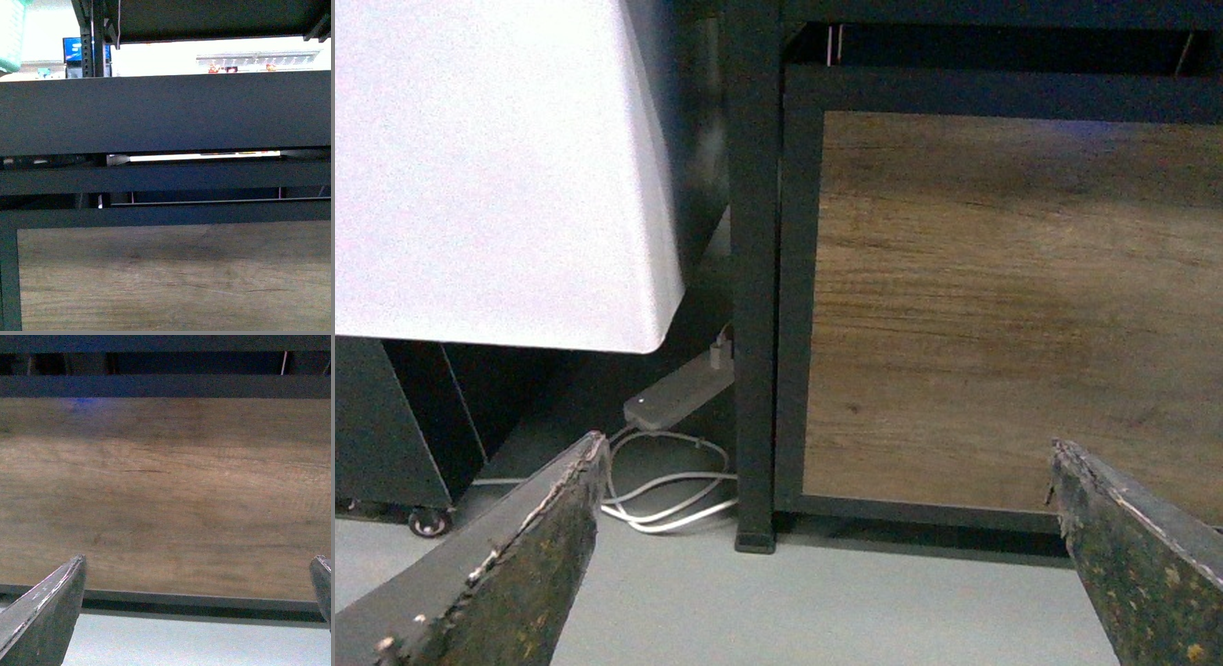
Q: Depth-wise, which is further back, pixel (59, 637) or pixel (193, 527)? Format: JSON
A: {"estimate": "pixel (193, 527)"}
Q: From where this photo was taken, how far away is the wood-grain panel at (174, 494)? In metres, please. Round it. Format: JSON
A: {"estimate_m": 0.44}
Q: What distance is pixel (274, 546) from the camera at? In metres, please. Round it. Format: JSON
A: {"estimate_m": 0.47}
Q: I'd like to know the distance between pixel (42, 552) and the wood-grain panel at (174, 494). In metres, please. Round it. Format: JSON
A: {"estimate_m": 0.29}
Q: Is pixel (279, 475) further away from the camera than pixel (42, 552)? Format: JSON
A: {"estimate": false}
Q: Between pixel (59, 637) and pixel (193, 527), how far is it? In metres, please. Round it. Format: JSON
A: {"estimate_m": 0.40}
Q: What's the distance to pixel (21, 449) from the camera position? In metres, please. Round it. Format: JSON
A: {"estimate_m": 0.43}
